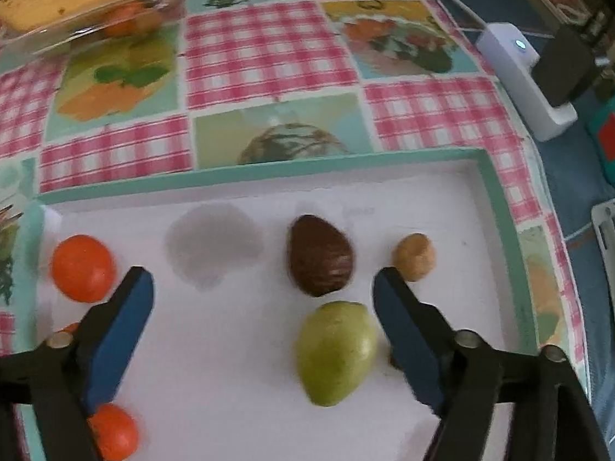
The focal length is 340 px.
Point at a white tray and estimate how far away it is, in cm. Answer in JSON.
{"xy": [236, 440], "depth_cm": 14.2}
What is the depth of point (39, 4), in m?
0.207
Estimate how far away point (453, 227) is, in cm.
18.5
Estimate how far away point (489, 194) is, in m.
0.176
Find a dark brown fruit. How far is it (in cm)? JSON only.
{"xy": [318, 249], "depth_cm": 16.0}
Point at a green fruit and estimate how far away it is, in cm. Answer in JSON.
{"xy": [337, 343], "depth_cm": 13.2}
